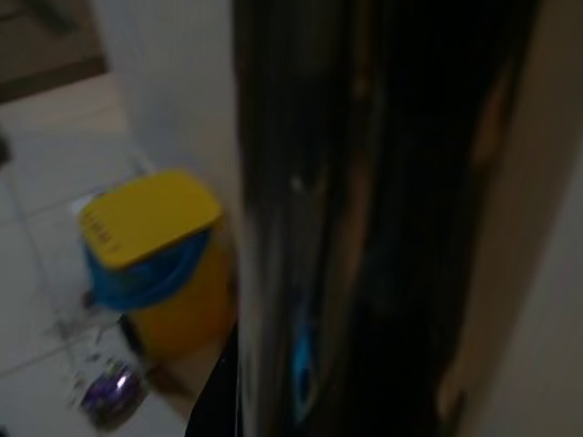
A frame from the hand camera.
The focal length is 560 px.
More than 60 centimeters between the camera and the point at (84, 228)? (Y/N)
Y.
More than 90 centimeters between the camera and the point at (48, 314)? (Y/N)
Y.
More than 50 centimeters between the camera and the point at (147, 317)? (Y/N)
Y.
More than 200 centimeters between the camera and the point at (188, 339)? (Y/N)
N.
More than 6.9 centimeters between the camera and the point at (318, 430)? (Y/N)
Y.
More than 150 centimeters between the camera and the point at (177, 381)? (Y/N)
N.
